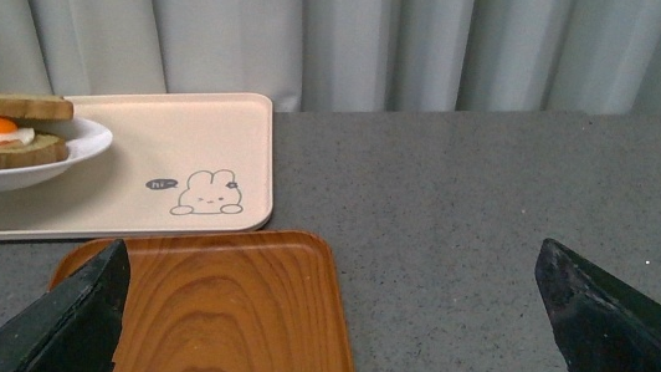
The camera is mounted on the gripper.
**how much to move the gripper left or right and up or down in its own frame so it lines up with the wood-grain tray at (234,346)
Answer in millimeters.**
42 millimeters left, 226 millimeters down

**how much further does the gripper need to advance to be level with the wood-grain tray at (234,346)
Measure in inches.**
5.9 inches

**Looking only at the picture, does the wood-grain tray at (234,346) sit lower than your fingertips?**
yes

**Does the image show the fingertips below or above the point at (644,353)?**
above

